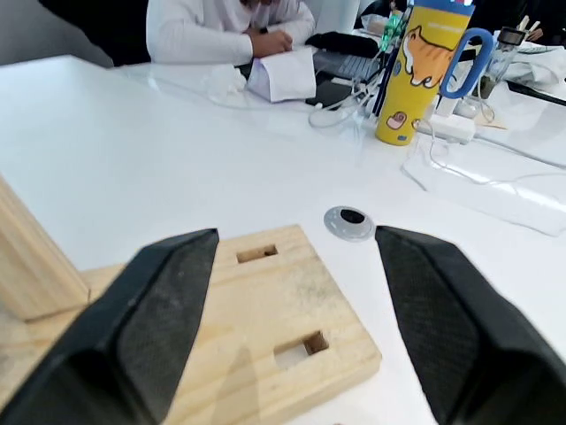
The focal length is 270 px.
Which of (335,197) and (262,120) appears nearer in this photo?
(335,197)

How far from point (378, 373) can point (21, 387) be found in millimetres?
202

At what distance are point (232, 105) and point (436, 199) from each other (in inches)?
16.56

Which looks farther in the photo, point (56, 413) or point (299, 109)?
point (299, 109)

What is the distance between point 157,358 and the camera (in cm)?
6.3

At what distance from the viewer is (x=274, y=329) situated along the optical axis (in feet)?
0.59

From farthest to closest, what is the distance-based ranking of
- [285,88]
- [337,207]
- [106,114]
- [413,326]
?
[285,88]
[106,114]
[337,207]
[413,326]

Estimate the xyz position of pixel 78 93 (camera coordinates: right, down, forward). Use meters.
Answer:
(-0.387, -0.241, 0.493)

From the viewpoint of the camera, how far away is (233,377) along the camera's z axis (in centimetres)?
15.8

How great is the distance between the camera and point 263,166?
1.275 ft

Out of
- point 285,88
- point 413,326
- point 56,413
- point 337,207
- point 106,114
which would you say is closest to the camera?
point 56,413

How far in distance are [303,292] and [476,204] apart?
1.030 ft

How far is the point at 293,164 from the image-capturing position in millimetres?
403

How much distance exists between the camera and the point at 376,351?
0.18 meters

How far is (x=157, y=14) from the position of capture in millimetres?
668

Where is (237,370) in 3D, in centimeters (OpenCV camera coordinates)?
(-3.1, 8.7, 16.1)

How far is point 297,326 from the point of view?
0.18 m

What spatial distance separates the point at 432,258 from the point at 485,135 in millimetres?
692

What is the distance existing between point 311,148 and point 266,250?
0.27 m

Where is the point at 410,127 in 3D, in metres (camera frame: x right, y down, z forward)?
(0.215, -0.170, 0.473)

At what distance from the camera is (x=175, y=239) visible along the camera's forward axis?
0.263 ft

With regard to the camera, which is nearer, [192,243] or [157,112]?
[192,243]

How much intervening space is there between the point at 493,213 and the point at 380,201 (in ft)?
0.51
